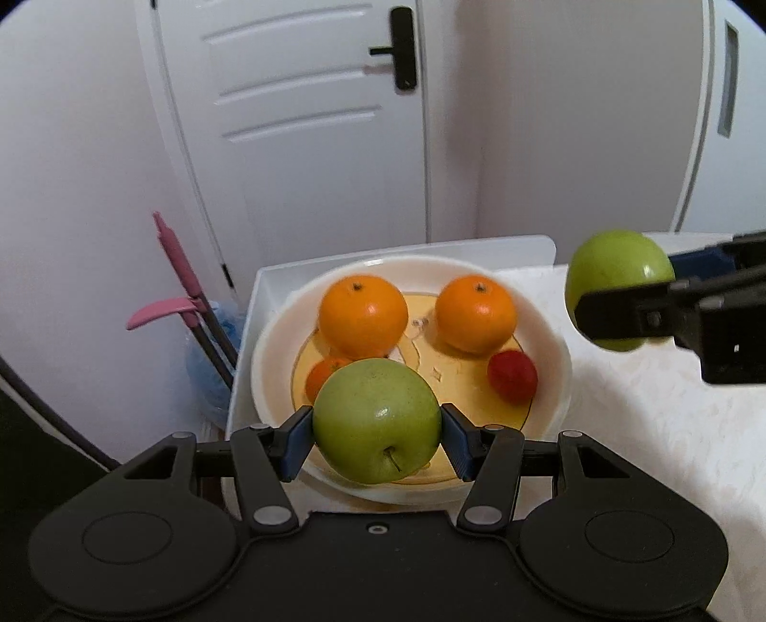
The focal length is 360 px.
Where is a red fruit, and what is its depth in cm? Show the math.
Position in the image: (512, 376)
Endpoints: (512, 349), (512, 405)
Apparent size = 405 − 349 = 56 px
True size ≈ 3.4 cm
Distance = focal length × true size / apparent size = 360 × 3.4 / 56 = 21.9 cm
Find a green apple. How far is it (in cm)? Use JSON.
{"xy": [376, 421], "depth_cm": 12.3}
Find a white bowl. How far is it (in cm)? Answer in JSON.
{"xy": [553, 338], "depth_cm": 21.8}
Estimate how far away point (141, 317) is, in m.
0.390
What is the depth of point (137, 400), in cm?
69.1
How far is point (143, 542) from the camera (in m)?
0.045
